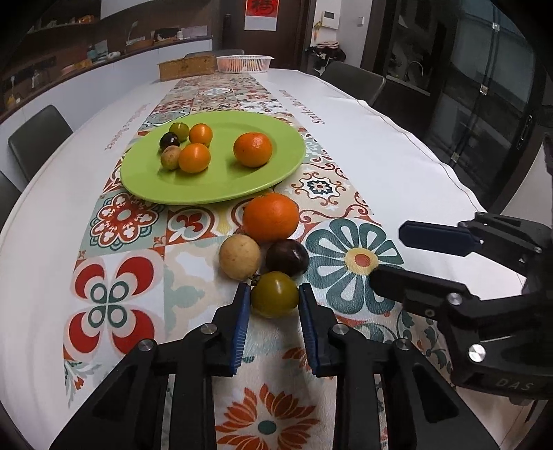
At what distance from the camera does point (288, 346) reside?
0.12m

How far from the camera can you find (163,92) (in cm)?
50.4

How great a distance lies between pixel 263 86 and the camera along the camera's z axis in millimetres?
519

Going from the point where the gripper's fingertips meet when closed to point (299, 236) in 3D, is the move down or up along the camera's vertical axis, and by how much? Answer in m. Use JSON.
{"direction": "up", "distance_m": 0.033}

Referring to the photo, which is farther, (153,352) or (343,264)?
(343,264)

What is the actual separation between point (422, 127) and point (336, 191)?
1.45 m

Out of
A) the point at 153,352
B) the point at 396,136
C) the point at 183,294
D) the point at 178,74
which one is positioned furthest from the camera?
the point at 178,74

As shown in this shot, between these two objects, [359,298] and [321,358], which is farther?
[359,298]

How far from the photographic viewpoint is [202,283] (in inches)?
5.42

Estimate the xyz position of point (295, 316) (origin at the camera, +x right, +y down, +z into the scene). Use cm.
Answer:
(1.4, 5.2, 12.9)

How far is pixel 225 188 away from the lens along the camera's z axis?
0.572 feet

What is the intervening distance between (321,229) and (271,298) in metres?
0.09

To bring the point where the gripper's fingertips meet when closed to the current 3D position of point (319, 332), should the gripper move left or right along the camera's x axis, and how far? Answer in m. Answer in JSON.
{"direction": "right", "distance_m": 0.019}

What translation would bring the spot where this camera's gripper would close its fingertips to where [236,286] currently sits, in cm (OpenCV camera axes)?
(-2.5, -0.1, 0.9)

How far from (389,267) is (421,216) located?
16.2cm

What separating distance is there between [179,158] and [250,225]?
0.374 ft

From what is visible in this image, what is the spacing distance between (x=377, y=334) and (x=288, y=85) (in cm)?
70.2

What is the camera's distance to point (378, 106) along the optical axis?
5.321 feet

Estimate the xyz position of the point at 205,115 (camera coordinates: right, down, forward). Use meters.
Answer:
(-0.108, -0.186, 0.282)

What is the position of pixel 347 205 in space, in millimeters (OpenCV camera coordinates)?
(72, -29, 200)

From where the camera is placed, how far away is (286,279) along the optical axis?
119 mm

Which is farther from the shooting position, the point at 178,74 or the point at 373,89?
the point at 178,74

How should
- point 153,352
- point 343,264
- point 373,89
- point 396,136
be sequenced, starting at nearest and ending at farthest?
point 153,352 → point 343,264 → point 396,136 → point 373,89

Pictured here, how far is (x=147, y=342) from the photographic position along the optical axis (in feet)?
0.21

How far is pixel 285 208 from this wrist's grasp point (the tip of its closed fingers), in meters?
0.06

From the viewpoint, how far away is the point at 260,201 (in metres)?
0.14

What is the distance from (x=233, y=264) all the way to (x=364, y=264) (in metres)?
0.10
